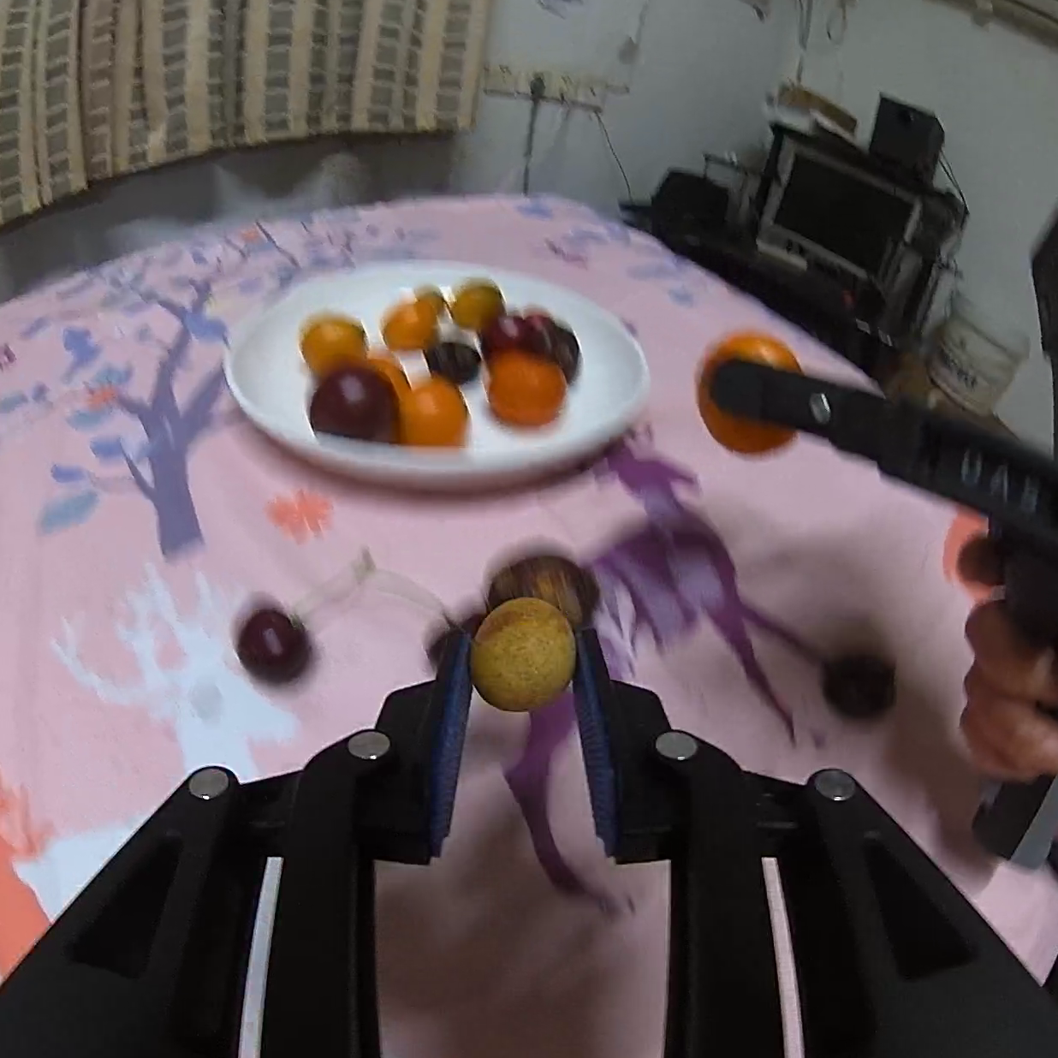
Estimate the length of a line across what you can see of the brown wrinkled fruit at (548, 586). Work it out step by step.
Physical size ≈ 4.0 cm
Opposite edges: (493, 574), (598, 598)
Size in the image = √((598 - 493)² + (598 - 574)²) = 108 px
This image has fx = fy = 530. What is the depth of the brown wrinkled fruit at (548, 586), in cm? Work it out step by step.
Distance from the camera = focal length · physical size / size in the image = 530 · 4.0 / 108 = 19.6 cm
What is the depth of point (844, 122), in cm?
92.9
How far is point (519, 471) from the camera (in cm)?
23.2
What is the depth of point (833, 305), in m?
0.882
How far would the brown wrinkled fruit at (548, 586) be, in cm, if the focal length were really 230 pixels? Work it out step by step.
Distance from the camera = focal length · physical size / size in the image = 230 · 4.0 / 108 = 8.5 cm
